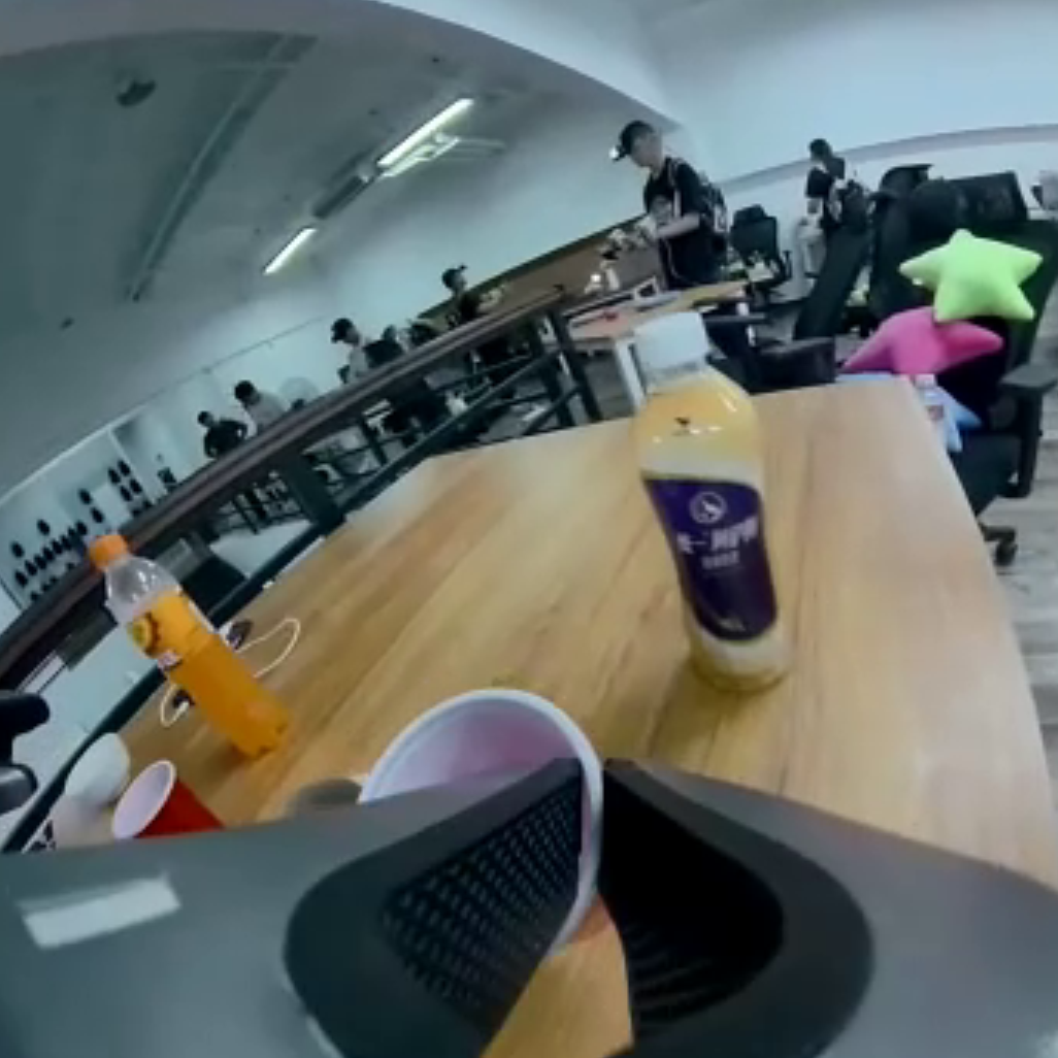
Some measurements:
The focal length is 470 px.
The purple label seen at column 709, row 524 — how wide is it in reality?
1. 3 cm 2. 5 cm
2
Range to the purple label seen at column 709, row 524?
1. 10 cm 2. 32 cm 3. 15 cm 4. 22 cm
4
